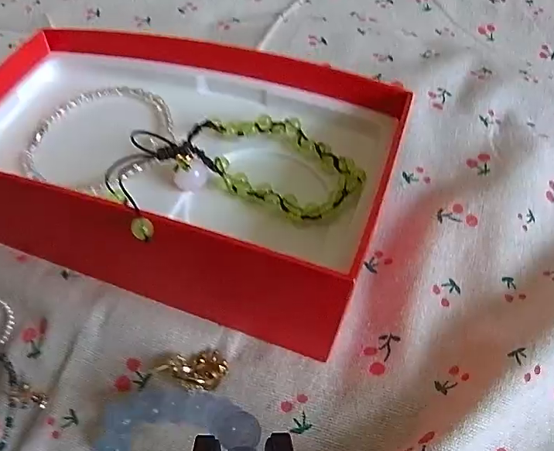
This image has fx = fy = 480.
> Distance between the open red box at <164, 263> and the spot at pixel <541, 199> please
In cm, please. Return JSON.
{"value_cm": 18.2}
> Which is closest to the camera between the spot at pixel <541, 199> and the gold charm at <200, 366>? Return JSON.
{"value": "gold charm at <200, 366>"}
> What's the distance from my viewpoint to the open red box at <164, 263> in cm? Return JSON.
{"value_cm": 15.2}
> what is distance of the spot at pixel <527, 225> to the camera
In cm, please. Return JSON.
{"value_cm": 20.3}
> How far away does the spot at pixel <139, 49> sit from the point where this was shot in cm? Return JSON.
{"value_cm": 20.1}
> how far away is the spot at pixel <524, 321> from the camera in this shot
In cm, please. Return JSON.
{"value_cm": 16.4}
